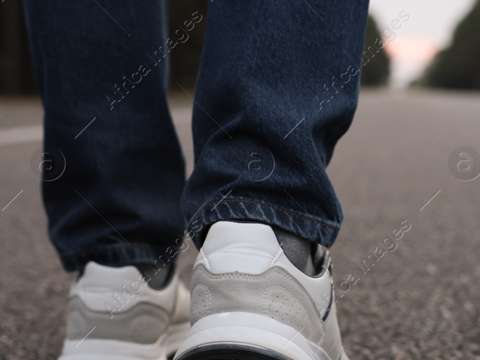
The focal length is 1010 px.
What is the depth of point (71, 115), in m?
0.733
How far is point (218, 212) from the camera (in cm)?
62.8
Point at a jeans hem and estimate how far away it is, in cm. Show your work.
Pixel: (265, 217)
Edges: (196, 212), (338, 229)
Span in pixels = sqrt((338 - 196)^2 + (229 - 212)^2) = 143 px
Real span: about 8.9 cm
Depth = focal length * real span / span in pixels = 1010 * 8.9 / 143 = 62.9 cm
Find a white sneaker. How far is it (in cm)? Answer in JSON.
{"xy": [264, 327], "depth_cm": 60.4}
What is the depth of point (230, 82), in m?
0.625
